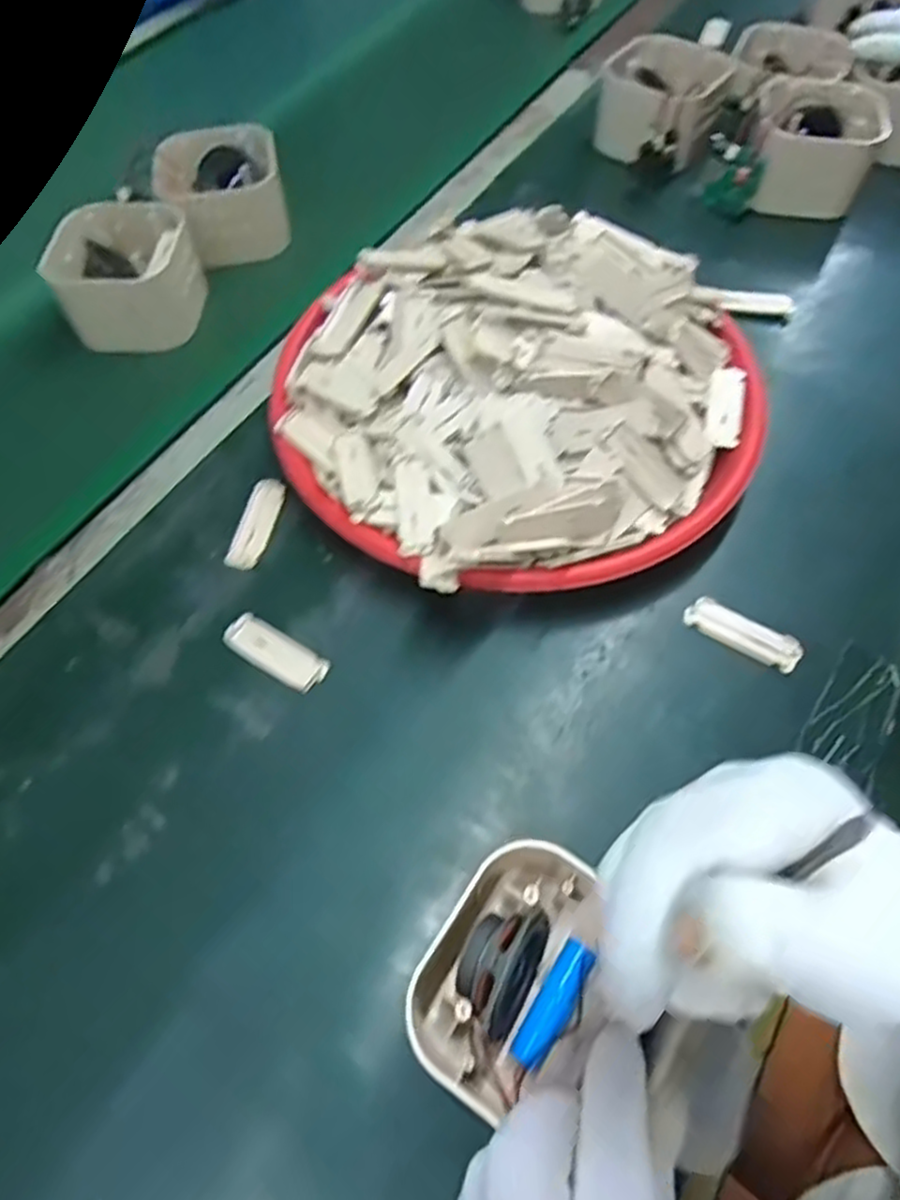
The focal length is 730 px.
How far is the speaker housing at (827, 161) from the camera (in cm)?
56.9
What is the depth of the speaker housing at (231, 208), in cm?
56.3
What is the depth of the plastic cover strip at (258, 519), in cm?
43.5
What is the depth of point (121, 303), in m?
0.493
